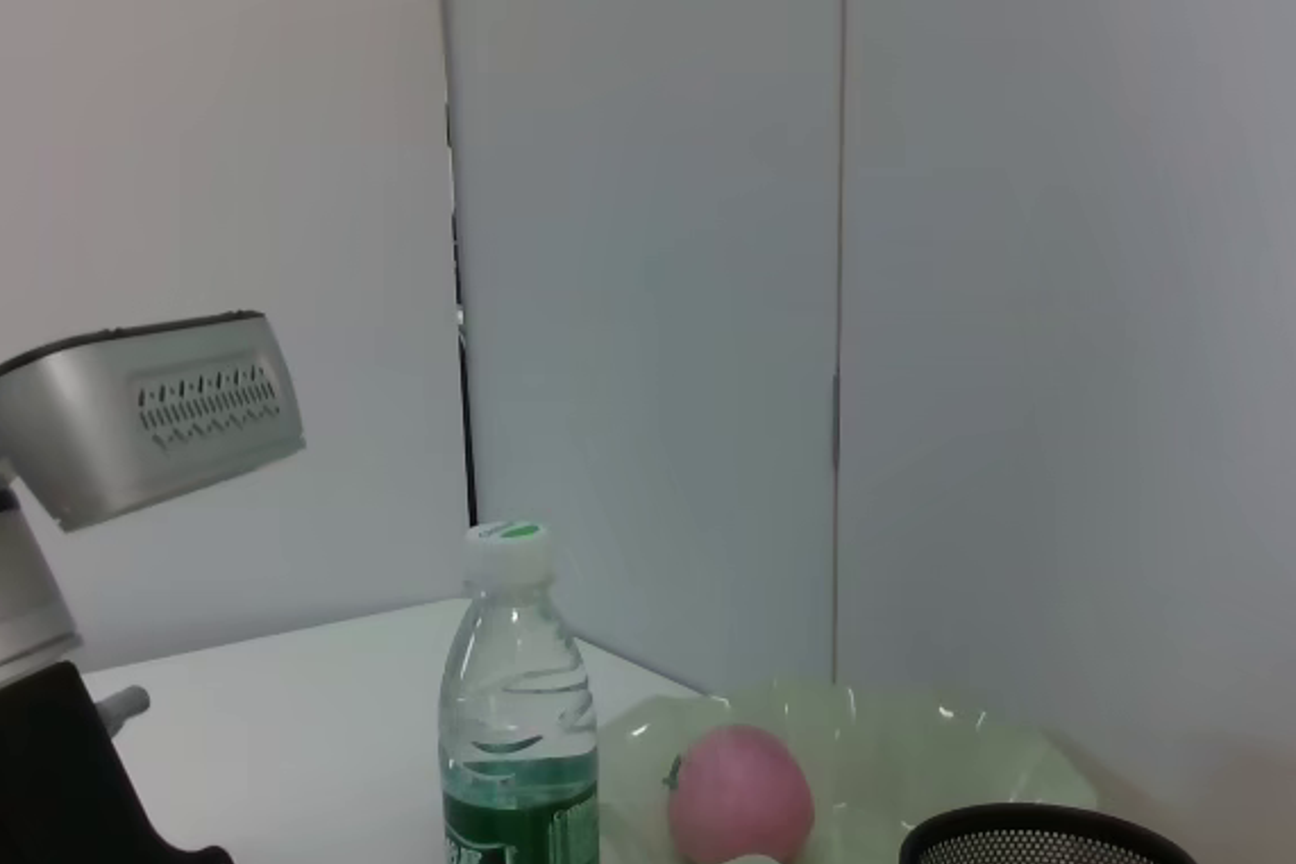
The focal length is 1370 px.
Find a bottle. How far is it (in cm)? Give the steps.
Location: (516, 708)
Endpoints: (441, 766), (595, 762)
Apparent size = sqrt((595 - 441)^2 + (766 - 762)^2) = 154 px
Actual size: about 5.7 cm
Depth = focal length * actual size / apparent size = 1370 * 5.7 / 154 = 50.7 cm
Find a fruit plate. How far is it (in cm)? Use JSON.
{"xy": [890, 760], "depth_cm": 66.0}
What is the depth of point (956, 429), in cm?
62.7
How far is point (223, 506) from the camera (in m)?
0.960
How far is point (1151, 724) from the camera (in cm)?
57.0
